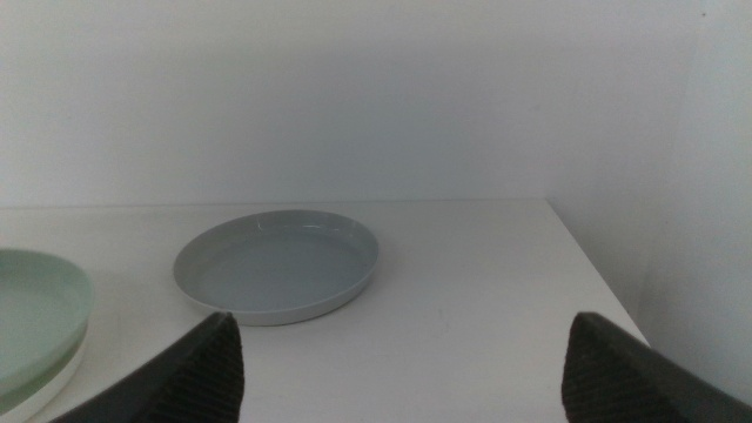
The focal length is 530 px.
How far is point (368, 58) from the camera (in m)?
0.577
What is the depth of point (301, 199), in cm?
64.9
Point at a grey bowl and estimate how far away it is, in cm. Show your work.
Pixel: (280, 264)
Edge pixels: (175, 279), (378, 257)
Apparent size = sqrt((378 - 175)^2 + (279 - 257)^2) = 204 px
Real size ≈ 18.3 cm
Depth = focal length * real size / apparent size = 530 * 18.3 / 204 = 47.5 cm
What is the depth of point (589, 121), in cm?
61.4
